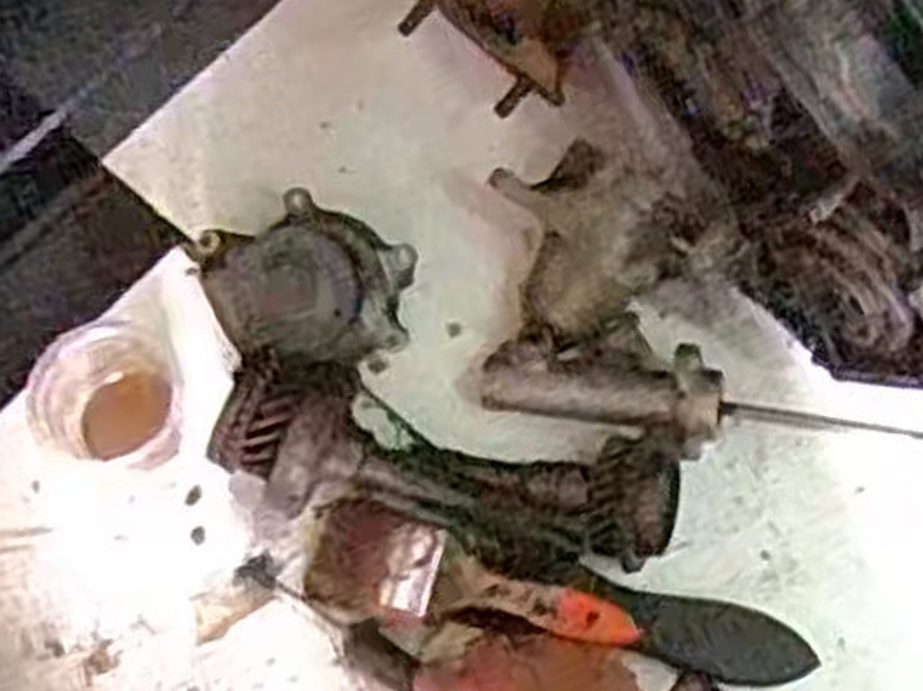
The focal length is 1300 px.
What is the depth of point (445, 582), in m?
0.620
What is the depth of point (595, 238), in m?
0.652
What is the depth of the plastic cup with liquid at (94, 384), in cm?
66.1
